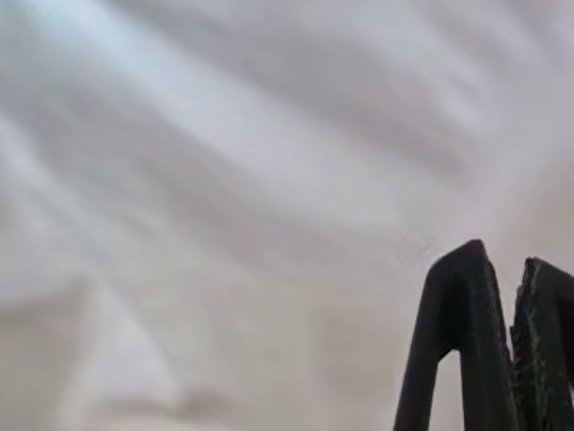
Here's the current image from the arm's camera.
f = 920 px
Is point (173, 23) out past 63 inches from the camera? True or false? False.
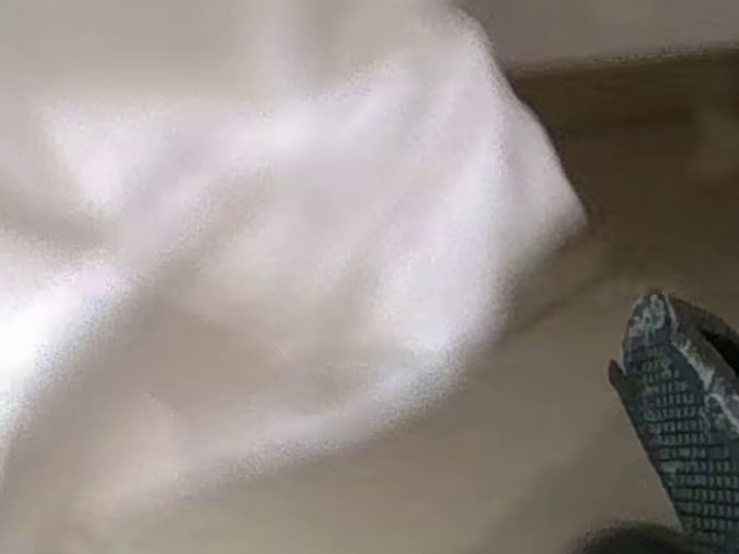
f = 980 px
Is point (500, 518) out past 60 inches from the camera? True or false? False.
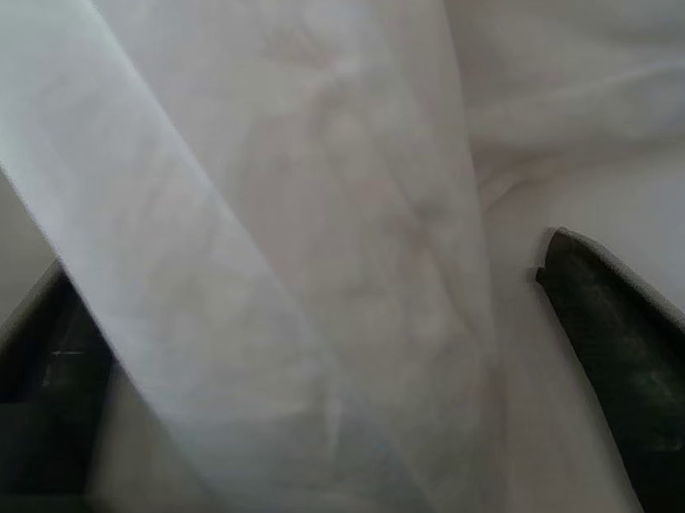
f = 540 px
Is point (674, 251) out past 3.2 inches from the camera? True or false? True.
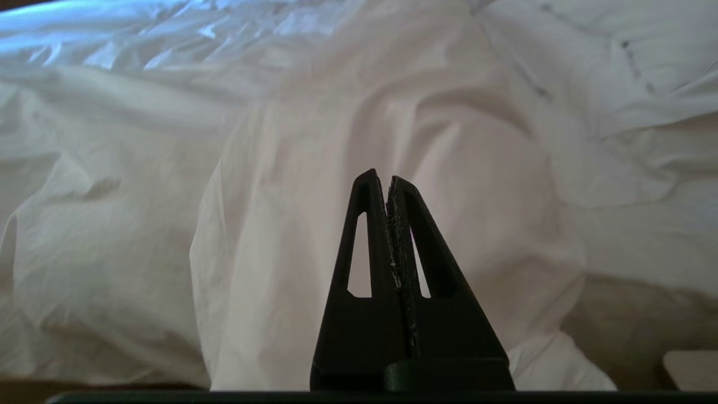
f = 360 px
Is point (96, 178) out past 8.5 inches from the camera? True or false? True.
